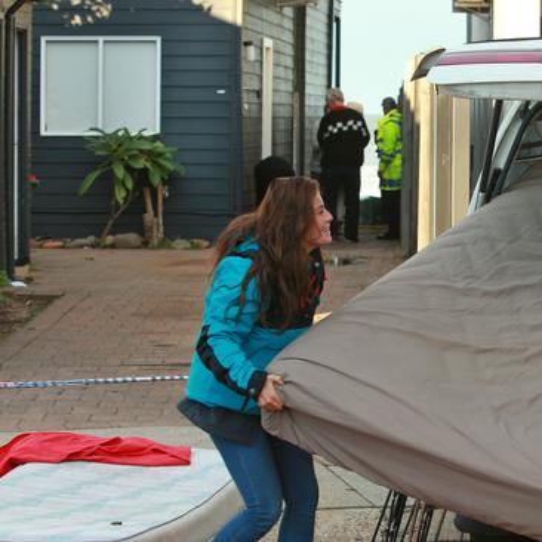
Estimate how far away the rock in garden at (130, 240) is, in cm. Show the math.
Edge pixels: (113, 240), (143, 240)
Physical size ≈ 35.2 cm
Size in pixels = 143 − 113 = 30 px
Focal length ≈ 1660 px
Distance = focal length × physical size / size in pixels = 1660 × 35.2 / 30 = 1947.7 cm
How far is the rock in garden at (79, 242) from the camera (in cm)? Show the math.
Edge pixels: (64, 244), (96, 241)
Physical size ≈ 38.1 cm
Size in pixels = √((96 − 64)² + (244 − 241)²) = 32 px
Distance = focal length × physical size / size in pixels = 1660 × 38.1 / 32 = 1976.4 cm
